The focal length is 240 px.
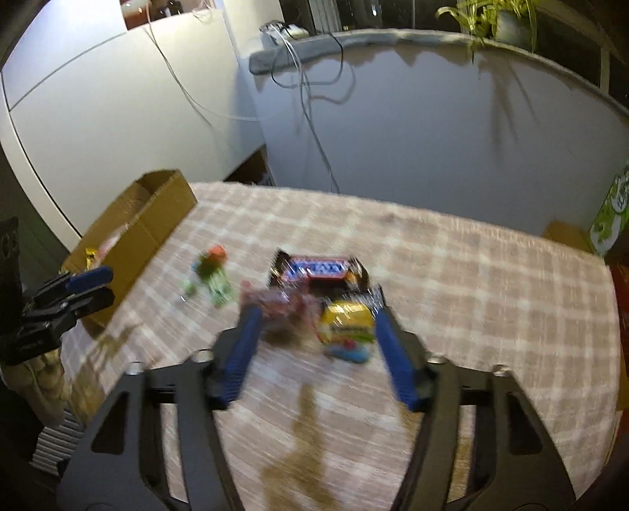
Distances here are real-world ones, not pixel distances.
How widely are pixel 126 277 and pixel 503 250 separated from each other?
44.3 centimetres

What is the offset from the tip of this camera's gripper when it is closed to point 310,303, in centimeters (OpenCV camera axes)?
(-0.5, 0.2, 3.7)

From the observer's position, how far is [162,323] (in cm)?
21.4

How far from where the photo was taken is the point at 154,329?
0.689 feet

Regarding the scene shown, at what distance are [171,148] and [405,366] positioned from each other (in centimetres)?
62.6

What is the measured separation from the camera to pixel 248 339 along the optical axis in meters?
0.087

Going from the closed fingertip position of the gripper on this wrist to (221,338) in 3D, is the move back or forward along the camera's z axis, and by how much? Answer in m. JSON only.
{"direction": "back", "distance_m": 0.047}

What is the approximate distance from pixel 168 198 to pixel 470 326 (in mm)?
385

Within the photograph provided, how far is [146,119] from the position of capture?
0.388m

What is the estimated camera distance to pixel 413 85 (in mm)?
438

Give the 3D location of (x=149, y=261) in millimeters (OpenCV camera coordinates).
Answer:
(-236, 19, 285)

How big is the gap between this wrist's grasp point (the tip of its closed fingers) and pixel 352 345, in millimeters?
48

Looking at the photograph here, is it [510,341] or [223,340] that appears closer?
[223,340]

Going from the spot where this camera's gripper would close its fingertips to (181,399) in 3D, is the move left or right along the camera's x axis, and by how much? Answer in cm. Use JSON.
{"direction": "left", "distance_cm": 4.0}

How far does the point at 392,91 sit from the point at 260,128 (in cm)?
45.2

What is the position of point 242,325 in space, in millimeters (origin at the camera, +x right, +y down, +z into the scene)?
(-30, 32, 92)

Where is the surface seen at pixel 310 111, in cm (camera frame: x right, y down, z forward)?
(-1.5, -38.9, 61.5)

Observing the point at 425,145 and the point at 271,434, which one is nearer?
the point at 271,434

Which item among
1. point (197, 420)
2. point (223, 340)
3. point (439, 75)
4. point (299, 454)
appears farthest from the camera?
point (439, 75)

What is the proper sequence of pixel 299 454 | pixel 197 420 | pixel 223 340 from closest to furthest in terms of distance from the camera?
1. pixel 197 420
2. pixel 223 340
3. pixel 299 454

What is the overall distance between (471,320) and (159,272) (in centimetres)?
34.5

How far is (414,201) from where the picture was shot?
68.0 cm

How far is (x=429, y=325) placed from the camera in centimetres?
16.6

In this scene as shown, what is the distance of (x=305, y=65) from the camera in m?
0.506

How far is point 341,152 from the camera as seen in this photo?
677 millimetres

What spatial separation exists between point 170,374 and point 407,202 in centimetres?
73.4

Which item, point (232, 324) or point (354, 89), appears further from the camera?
point (354, 89)
